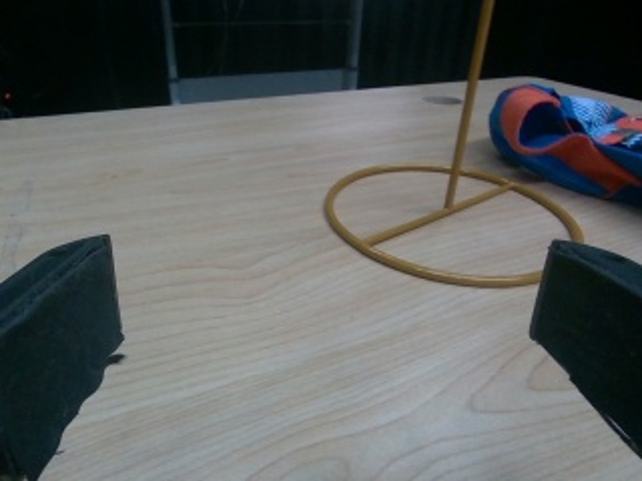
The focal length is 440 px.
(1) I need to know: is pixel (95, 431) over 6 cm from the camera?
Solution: Yes
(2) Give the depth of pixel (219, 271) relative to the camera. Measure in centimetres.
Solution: Looks like 22.6 cm.
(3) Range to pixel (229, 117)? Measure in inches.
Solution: Pixel (229, 117) sits about 18.9 in away.
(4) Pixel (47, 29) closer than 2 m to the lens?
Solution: Yes
